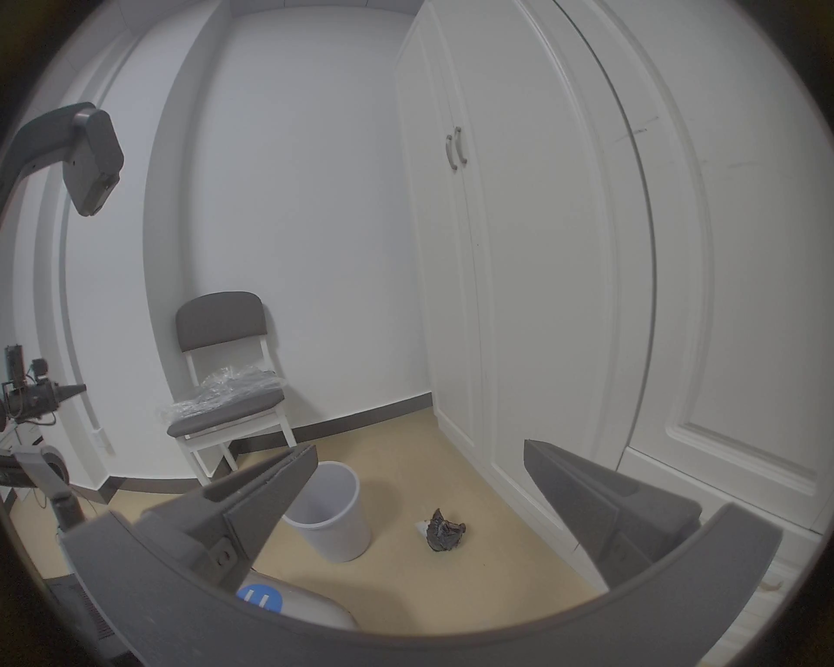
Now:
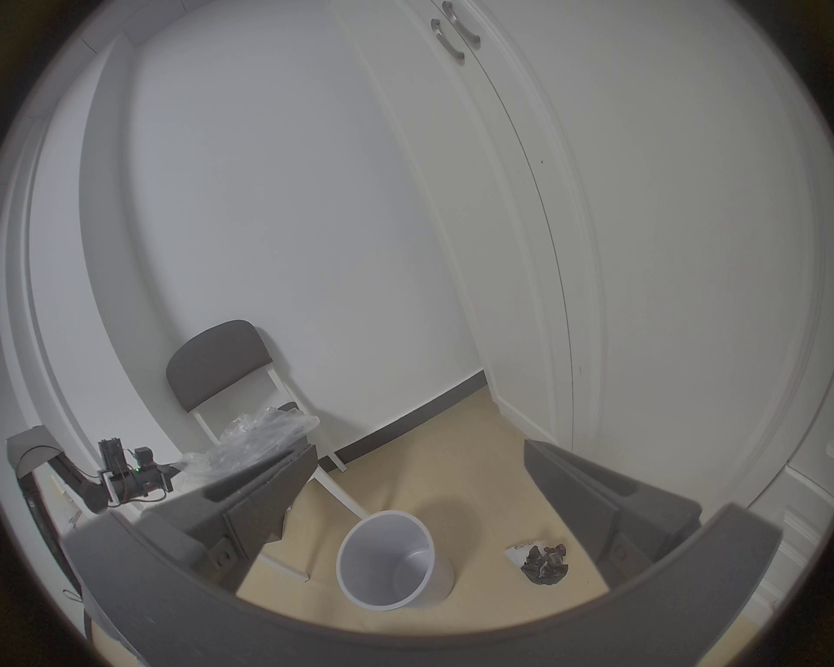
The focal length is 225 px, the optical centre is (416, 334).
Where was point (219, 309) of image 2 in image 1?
[237, 280]
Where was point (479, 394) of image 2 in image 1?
[424, 412]
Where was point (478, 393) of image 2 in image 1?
[423, 411]
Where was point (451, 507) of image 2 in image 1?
[379, 487]
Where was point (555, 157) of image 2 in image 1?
[484, 244]
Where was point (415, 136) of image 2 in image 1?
[420, 203]
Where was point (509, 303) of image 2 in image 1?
[452, 329]
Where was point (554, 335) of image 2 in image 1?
[473, 353]
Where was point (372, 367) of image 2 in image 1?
[344, 363]
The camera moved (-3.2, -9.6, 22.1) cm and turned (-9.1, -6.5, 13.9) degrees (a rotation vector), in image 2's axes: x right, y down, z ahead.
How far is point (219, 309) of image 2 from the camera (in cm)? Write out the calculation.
Match in image 1: (237, 280)
Lens distortion: too large to triangulate
Estimated depth ~ 65.1 cm
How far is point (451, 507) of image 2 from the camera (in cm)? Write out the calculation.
Match in image 1: (379, 487)
Lens distortion: too large to triangulate
Estimated depth ~ 60.7 cm
